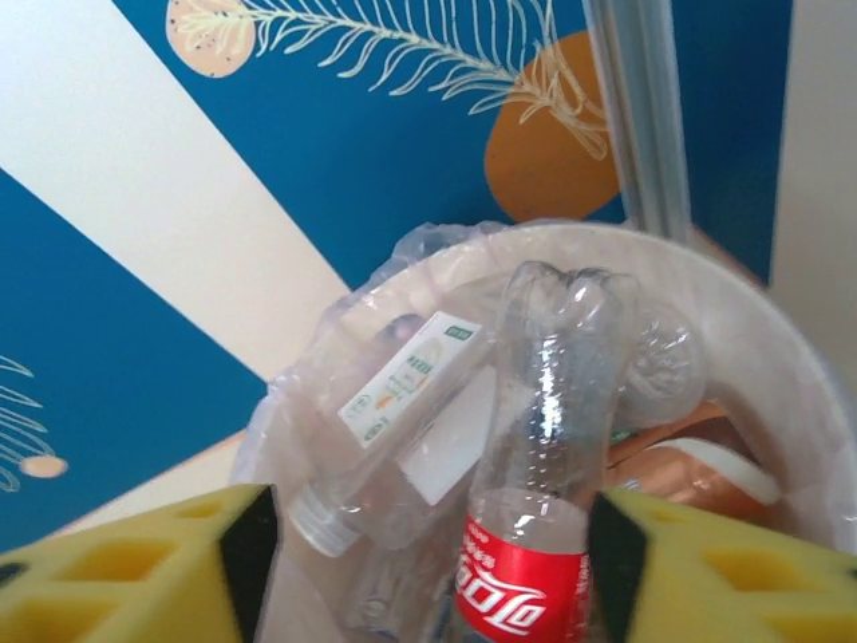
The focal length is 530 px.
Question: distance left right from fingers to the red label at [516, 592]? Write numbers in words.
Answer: three centimetres to the right

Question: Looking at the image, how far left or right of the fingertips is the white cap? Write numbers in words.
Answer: five centimetres to the left

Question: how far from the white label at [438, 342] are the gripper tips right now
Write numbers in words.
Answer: twenty-two centimetres

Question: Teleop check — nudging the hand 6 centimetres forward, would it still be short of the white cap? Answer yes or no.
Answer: yes

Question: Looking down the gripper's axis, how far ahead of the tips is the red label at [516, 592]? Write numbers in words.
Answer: seven centimetres

